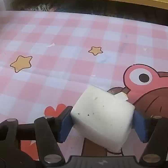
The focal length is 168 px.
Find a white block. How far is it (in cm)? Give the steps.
Location: (104, 119)
Edges: (76, 101), (131, 129)
Size in the image = sqrt((131 - 76)^2 + (129 - 101)^2) = 62 px
Actual size: about 5.0 cm
Distance = focal length * actual size / size in the image = 168 * 5.0 / 62 = 13.5 cm
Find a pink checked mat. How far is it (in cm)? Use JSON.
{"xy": [130, 46], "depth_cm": 25.3}
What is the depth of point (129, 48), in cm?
25.1
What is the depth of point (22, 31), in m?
0.283
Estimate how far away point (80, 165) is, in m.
0.052
